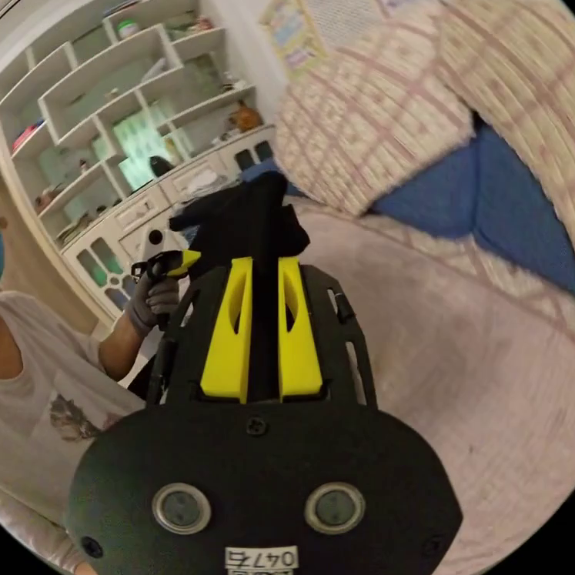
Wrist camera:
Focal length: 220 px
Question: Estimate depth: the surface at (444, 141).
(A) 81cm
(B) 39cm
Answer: B

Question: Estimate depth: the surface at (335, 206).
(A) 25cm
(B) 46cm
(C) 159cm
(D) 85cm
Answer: D

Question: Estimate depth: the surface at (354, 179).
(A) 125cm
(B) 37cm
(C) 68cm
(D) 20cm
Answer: C

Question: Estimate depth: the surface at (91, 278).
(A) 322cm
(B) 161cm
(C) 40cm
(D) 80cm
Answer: B

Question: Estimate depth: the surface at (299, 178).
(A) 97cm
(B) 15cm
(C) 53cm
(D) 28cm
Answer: A

